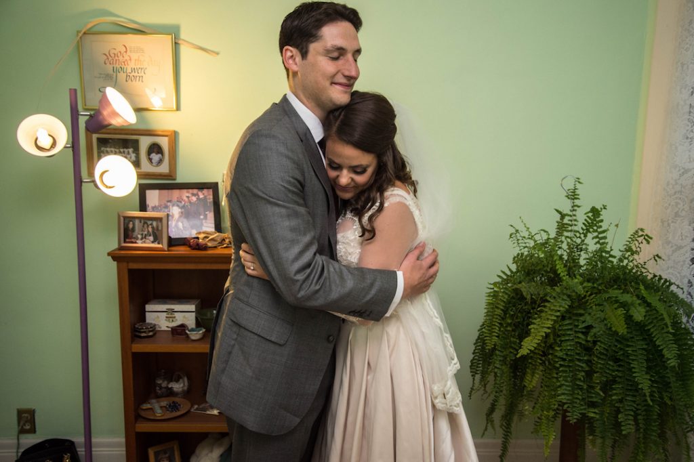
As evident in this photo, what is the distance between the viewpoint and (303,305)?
1425 mm

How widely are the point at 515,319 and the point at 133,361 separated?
1581 millimetres

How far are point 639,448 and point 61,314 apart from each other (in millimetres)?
2473

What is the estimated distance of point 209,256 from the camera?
7.21ft

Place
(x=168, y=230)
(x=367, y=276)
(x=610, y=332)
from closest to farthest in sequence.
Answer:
(x=367, y=276), (x=610, y=332), (x=168, y=230)

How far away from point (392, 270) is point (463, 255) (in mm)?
1120

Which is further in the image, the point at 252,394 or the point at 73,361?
the point at 73,361

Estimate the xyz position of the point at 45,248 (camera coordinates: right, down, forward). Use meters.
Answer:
(-1.41, 0.08, 2.51)

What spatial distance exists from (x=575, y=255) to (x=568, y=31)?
3.58 ft

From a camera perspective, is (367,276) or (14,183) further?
(14,183)

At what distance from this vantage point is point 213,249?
2.27 meters

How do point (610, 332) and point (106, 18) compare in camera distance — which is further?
point (106, 18)

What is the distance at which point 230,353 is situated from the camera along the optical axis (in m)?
1.57

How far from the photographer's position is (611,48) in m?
2.45

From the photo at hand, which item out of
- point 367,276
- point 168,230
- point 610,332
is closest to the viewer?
point 367,276

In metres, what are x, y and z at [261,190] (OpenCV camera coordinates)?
(-0.22, -0.10, 1.40)

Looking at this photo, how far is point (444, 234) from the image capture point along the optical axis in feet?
5.96

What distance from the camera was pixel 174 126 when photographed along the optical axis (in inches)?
96.0

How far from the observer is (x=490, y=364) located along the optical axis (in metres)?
2.05

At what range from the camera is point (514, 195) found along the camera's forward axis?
2.53 m

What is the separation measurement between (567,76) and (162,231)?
1.92 metres

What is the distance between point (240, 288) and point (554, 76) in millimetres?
1762

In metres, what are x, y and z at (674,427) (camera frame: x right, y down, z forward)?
(1.10, 0.66, 1.81)
